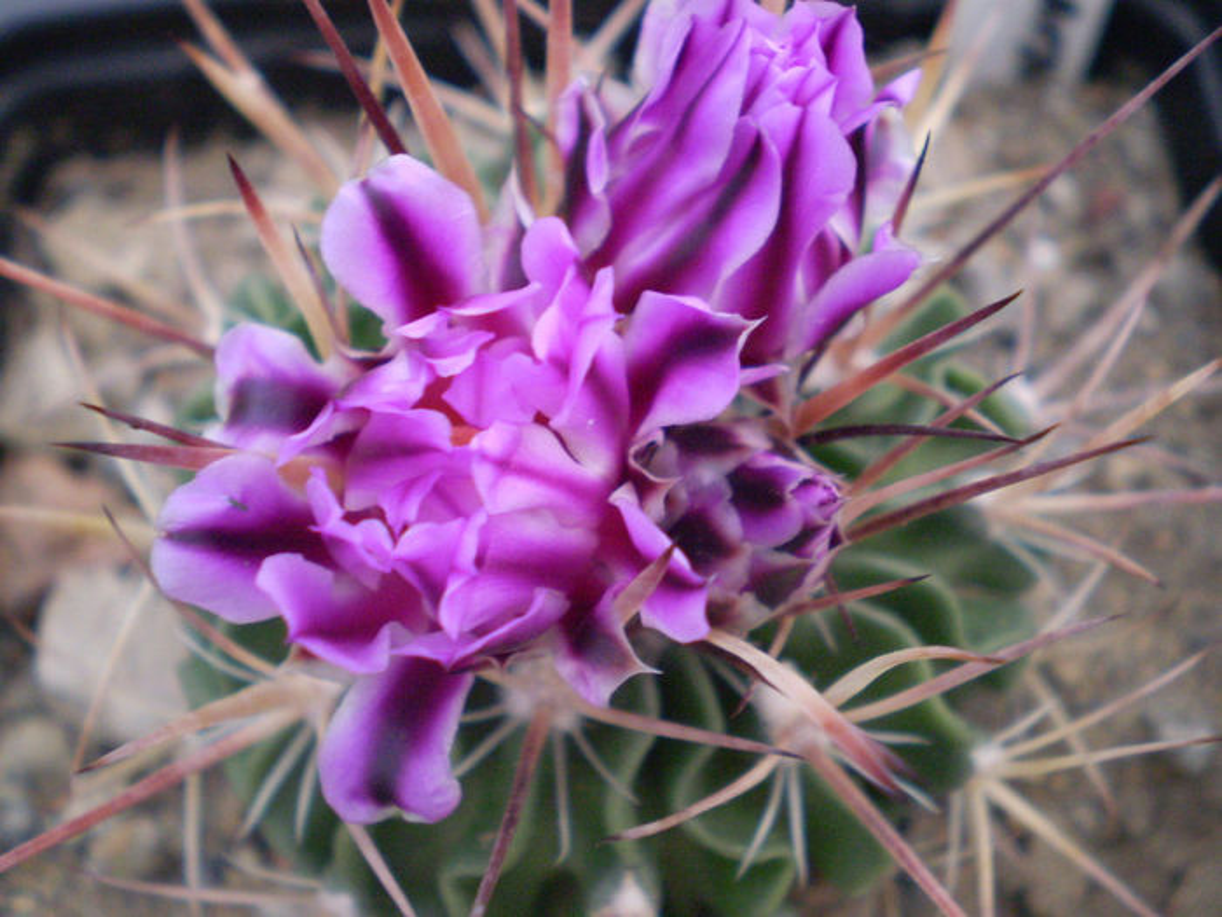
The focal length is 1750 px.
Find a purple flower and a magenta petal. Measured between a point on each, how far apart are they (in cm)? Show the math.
Purple flower: pixel (446, 481), depth ≈ 7.5 cm
Magenta petal: pixel (404, 241), depth ≈ 7.6 cm
Difference in the image plane ≈ 1.1 cm
Depth difference = 7.6 − 7.5 = 0.1 cm
Straight-line distance = √(difference in the image plane² + depth difference²) = √(1.1² + 0.1²) = 1.1 cm
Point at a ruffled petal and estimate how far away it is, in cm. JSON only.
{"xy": [231, 537], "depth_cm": 7.4}
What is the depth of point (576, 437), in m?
0.07
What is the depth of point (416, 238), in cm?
7.6
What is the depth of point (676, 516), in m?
0.08
